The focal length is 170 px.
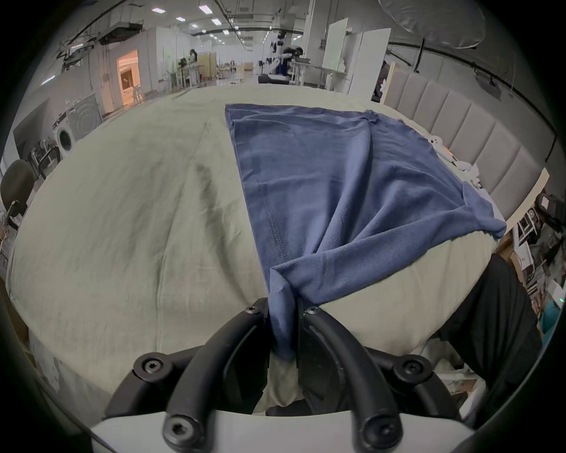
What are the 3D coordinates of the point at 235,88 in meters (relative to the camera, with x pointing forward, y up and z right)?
(0.527, 0.581, -0.200)

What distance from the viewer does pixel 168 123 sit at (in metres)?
0.261

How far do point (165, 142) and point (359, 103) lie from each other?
2.683 ft

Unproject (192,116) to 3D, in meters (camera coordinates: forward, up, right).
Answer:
(0.284, 0.247, -0.202)

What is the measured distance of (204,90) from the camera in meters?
0.525

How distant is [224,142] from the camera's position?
215 mm

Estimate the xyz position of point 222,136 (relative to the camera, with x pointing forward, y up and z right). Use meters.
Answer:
(0.223, 0.140, -0.093)

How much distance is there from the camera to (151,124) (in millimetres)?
266

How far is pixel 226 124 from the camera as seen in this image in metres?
0.252

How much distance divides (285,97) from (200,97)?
0.293 metres

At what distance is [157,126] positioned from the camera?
0.836 feet

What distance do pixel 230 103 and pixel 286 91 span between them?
1.018 ft

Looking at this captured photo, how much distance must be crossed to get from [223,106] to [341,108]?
0.367 metres

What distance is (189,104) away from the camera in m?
0.357

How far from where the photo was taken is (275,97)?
1.391ft

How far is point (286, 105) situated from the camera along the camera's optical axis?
13.65 inches
